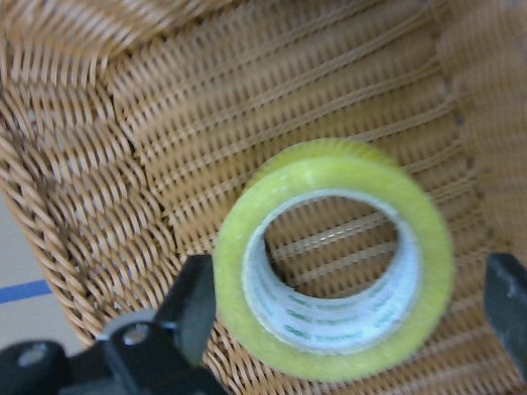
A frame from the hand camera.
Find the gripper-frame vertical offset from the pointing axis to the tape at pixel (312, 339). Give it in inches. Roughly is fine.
It's 3 in down in the gripper's frame.
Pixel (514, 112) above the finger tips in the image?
Yes.
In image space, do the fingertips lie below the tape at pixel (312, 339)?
No.
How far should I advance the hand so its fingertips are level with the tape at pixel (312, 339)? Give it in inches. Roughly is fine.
Close to 3 in.
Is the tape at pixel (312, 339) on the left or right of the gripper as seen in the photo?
Left, as far as I can tell.
